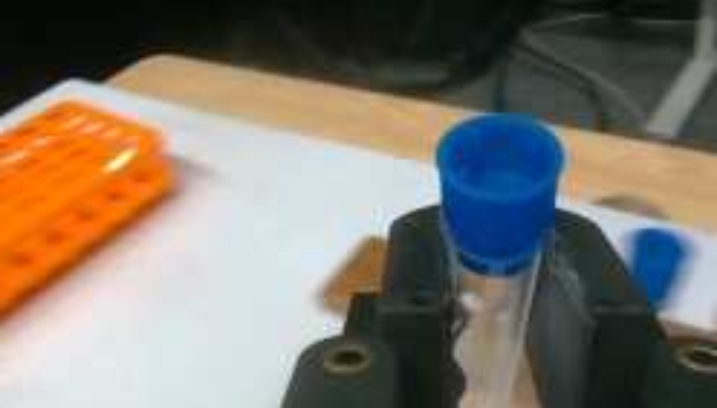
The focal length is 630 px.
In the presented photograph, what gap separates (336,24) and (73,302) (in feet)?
4.581

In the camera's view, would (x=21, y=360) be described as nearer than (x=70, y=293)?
Yes

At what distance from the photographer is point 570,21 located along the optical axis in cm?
192.6

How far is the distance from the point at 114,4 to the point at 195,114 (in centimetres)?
100.4

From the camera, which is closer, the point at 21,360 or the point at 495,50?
the point at 21,360

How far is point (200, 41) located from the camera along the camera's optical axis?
1.642 metres

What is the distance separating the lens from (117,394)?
327mm

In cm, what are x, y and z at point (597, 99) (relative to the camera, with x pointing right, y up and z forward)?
(61.8, 27.0, 157.9)

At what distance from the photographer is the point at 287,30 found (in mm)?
1688

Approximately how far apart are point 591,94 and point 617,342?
1.663 m

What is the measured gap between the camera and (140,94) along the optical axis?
65.1 centimetres

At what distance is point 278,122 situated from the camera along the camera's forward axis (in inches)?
21.63

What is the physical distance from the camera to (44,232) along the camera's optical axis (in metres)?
0.412

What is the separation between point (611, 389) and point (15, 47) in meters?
1.349

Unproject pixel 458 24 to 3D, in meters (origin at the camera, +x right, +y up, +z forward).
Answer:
(0.261, 0.463, 1.623)

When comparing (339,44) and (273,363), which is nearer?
(273,363)

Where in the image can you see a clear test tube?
(487,328)

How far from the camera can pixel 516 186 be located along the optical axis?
74 millimetres
